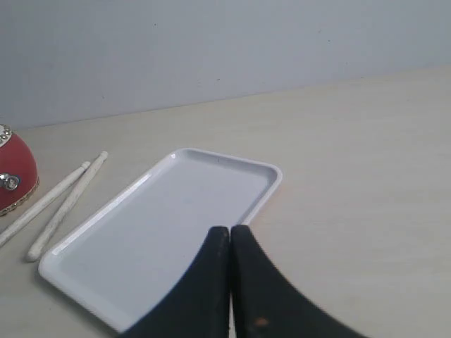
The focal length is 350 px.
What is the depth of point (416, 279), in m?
0.293
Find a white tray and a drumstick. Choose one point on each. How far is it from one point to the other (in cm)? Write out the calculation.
White tray: pixel (124, 258), depth: about 37.9 cm
Drumstick: pixel (35, 251), depth: about 41.2 cm
Difference across the image: about 11.3 cm
Depth difference = 41.2 - 37.9 = 3.3 cm
Total distance = sqrt(difference across the image^2 + depth difference^2) = sqrt(11.3^2 + 3.3^2) = 11.8 cm
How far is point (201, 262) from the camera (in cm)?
9.1
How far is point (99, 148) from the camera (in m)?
0.618
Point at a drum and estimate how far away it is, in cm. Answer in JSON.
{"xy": [19, 181], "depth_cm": 50.0}
